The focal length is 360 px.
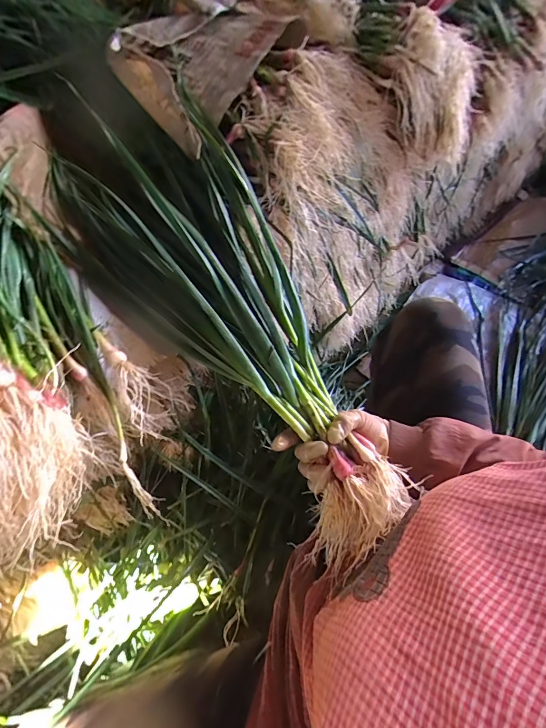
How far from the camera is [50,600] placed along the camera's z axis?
478 mm

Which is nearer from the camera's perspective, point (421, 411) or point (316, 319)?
point (421, 411)

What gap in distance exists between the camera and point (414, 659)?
20.4 cm

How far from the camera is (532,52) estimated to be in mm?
650

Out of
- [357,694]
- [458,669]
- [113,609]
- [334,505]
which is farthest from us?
[113,609]

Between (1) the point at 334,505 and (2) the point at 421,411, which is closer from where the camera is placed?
(1) the point at 334,505

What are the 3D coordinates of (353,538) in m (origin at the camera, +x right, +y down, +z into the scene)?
(0.085, 0.184, 0.375)

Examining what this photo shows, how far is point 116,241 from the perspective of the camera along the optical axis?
46.2cm

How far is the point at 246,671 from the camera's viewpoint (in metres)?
0.403

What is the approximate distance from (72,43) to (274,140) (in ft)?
1.529

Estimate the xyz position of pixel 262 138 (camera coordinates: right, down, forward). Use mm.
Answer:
(-15, -325, 512)

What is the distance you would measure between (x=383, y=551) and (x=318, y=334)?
48.9cm

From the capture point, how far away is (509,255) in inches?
44.94

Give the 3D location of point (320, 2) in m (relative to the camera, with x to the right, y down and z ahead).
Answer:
(0.078, -0.595, 0.585)

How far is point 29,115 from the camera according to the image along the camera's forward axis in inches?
20.44

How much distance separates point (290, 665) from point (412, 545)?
225 mm

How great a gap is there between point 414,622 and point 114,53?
77.9cm

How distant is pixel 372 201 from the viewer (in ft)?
2.300

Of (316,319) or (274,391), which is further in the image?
(316,319)

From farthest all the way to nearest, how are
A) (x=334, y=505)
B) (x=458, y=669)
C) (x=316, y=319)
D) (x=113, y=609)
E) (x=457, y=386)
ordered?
(x=316, y=319), (x=113, y=609), (x=457, y=386), (x=334, y=505), (x=458, y=669)

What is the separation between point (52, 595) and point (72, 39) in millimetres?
923

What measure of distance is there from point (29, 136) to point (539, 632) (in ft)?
2.340

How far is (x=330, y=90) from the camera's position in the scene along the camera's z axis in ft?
1.793
